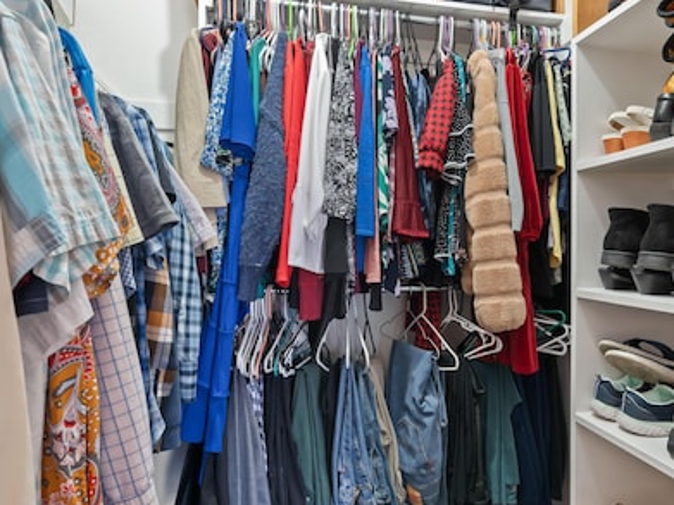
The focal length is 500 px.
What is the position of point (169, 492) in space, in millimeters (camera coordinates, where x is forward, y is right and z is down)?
(1663, -515, 755)

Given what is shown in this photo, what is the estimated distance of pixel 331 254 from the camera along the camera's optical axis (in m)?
1.21

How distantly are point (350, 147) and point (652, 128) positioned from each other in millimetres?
668

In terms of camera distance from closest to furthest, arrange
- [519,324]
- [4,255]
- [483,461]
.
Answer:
[4,255] < [519,324] < [483,461]

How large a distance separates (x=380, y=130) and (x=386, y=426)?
0.83 metres

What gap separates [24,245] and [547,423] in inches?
56.5

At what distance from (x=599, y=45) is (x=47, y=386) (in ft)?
4.35

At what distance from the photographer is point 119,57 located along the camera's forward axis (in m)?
1.64

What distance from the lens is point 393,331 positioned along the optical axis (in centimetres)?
172

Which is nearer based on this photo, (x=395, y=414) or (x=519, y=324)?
(x=519, y=324)

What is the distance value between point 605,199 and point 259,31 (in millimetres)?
1011

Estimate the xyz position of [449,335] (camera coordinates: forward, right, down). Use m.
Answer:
(1.67, 0.39, 0.28)

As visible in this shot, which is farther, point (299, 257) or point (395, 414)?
point (395, 414)

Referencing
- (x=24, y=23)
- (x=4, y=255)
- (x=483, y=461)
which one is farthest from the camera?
(x=483, y=461)

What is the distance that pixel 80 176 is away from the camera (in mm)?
596

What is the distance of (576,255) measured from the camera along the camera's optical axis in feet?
3.92

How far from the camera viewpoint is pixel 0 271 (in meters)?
0.52

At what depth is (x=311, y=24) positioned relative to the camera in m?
1.37

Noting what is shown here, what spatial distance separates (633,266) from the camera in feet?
3.36

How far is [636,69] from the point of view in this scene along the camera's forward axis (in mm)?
1185

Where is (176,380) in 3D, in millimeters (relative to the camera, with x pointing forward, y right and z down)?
(1131, -339, 275)

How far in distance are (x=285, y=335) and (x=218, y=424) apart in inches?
10.9

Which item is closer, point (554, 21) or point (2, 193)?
point (2, 193)
